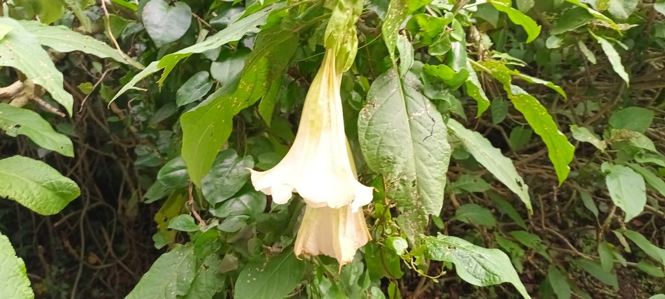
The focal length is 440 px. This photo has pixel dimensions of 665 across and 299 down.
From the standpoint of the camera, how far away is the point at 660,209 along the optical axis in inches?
43.0

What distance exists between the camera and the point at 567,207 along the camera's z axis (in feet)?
4.03

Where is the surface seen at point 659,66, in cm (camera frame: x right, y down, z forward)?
(78, -20, 104)

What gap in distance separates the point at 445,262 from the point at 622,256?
0.80 m

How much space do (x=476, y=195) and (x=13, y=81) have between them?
1.20 metres

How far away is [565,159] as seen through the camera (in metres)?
0.54

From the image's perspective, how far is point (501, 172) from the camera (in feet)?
1.80

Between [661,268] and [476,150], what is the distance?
761mm

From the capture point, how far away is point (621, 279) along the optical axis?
1171mm

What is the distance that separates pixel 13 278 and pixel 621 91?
1.15 meters

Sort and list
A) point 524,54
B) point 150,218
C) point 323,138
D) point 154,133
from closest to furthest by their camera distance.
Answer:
point 323,138 < point 154,133 < point 524,54 < point 150,218

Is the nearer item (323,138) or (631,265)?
(323,138)

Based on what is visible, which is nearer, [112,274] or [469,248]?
[469,248]

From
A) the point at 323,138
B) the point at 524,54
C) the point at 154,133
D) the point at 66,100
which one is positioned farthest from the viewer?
the point at 524,54

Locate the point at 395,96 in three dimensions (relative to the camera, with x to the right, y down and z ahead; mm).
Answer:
(62, -53, 431)

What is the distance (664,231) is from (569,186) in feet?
1.07

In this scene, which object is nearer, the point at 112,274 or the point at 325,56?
the point at 325,56

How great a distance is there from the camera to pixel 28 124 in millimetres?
585

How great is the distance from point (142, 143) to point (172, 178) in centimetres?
44

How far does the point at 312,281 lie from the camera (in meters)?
0.55

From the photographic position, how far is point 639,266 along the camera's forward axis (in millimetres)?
1007

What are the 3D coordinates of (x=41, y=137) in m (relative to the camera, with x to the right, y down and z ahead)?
(-0.39, -0.02, 0.59)

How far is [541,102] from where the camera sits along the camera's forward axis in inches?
45.4
